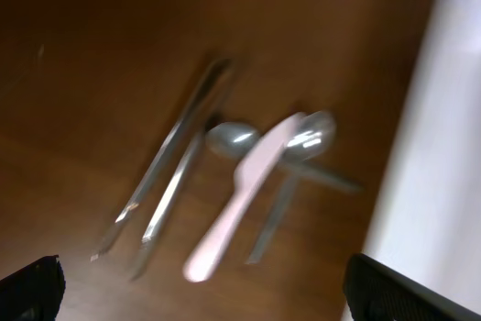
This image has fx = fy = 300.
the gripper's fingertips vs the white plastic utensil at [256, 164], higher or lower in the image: Lower.
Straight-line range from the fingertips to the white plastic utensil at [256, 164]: 18 centimetres.
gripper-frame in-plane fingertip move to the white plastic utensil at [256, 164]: Right 5 centimetres and down 4 centimetres.
